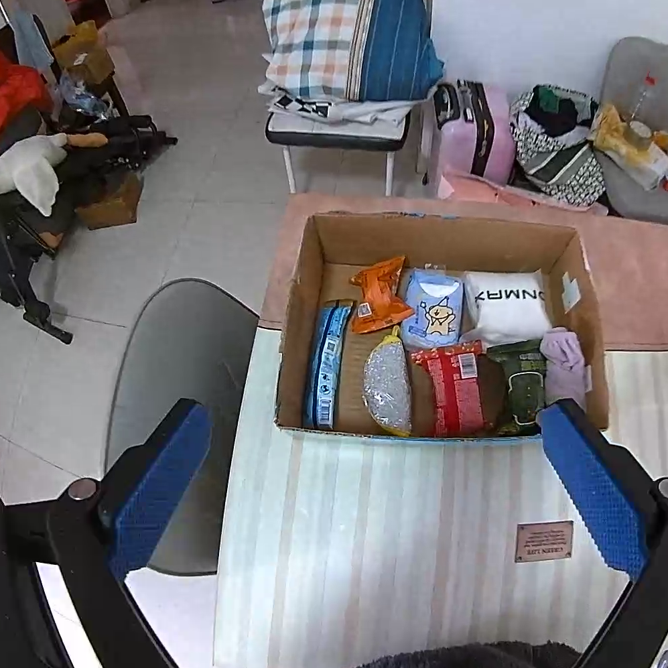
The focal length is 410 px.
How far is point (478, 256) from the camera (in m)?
0.523
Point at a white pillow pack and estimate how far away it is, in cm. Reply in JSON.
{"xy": [508, 305], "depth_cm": 46.5}
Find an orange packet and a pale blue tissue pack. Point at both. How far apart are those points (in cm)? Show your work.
Orange packet: pixel (379, 295), depth ≈ 47.8 cm
Pale blue tissue pack: pixel (434, 308), depth ≈ 49.9 cm
Offset across the image ≈ 7.0 cm
Depth offset = 49.9 − 47.8 = 2.1 cm
Straight-line distance = √(offset across the image² + depth offset²) = √(7.0² + 2.1²) = 7.3 cm
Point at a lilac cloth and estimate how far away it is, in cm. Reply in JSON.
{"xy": [565, 356], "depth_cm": 40.4}
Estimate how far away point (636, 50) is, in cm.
92.4
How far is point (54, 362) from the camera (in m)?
1.225
